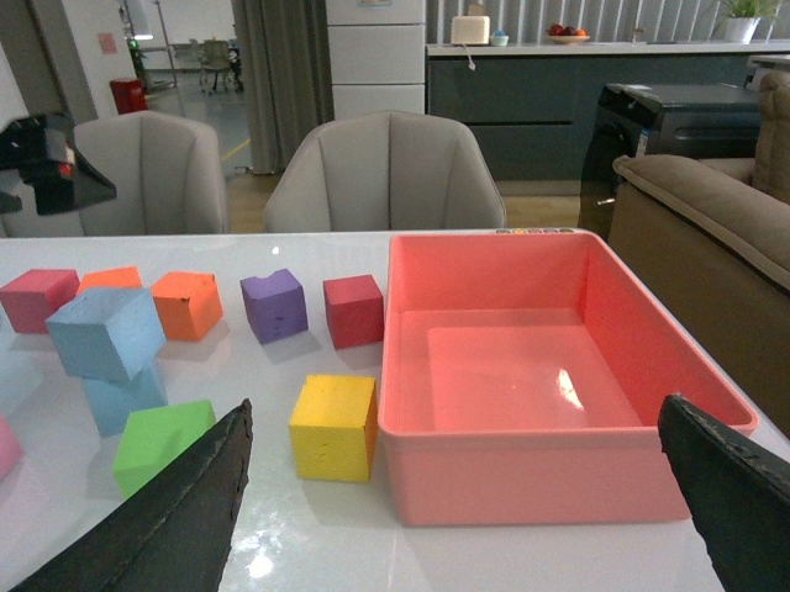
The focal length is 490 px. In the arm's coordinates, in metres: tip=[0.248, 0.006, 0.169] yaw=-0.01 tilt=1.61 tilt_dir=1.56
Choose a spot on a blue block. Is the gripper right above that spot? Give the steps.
Blue block: pixel (108, 336)
Where the gripper would land: below the image
Gap right in the image ≈ -0.244 m
Gap up in the image ≈ 0.254 m
Image right, in the arm's axes = (cos(yaw), sin(yaw)) = (cos(-0.01), sin(-0.01)) = (1.000, -0.010)
Image up, in the arm's axes = (-sin(yaw), cos(yaw)) = (0.010, 1.000)
Move = gap right * image right + gap up * image up = -0.244 * (1.000, -0.010) + 0.254 * (0.010, 1.000) = (-0.241, 0.256) m
Target = tip + move = (0.248, 0.006) + (-0.241, 0.256) = (0.007, 0.262) m
Distance to move = sqrt((-0.241)^2 + 0.256^2) = 0.352 m
Lined up (within 0.02 m)? 0.352 >= 0.02, so no
